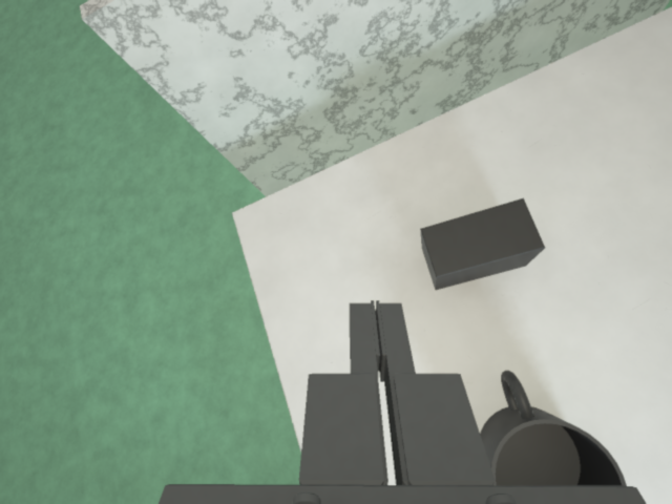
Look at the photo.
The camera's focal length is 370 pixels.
The block located at column 481, row 244 lies at roughly 34 centimeters from the camera.
The mug located at column 543, row 446 lies at roughly 35 centimeters from the camera.
Pixel column 637, row 410 lies at roughly 34 centimeters from the camera.
Pixel column 396, row 176 lies at roughly 46 centimeters from the camera.
